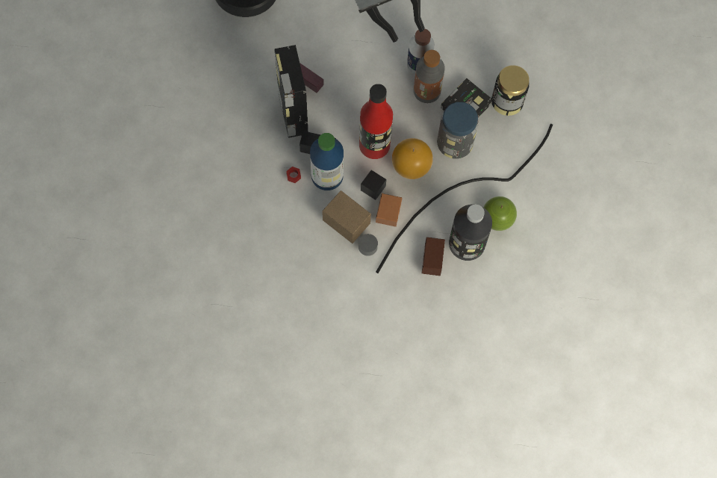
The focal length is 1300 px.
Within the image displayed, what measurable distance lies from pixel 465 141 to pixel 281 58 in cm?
37.5

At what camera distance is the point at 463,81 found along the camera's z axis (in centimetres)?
251.5

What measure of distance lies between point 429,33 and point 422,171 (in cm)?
26.3

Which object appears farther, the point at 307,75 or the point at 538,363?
the point at 307,75

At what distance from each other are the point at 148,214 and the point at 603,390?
90.1 centimetres

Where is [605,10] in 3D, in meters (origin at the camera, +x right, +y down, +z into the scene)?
(0.495, -0.458, 2.600)

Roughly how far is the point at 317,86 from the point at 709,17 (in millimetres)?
803

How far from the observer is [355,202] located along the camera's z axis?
2.398 metres

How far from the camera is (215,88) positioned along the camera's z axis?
2529 mm

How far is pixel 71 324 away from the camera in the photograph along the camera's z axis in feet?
7.756

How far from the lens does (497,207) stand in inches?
94.11

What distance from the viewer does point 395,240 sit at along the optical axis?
2422 mm

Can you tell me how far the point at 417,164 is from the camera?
7.911 ft

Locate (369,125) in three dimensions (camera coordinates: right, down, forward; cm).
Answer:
(2.0, -20.7, 235.0)

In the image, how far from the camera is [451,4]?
259.9 cm

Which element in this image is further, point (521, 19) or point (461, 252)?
point (521, 19)

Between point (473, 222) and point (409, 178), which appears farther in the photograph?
point (409, 178)

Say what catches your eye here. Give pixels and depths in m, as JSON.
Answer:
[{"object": "jar", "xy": [457, 130], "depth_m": 2.377}, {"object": "nut", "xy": [293, 170], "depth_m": 2.465}]
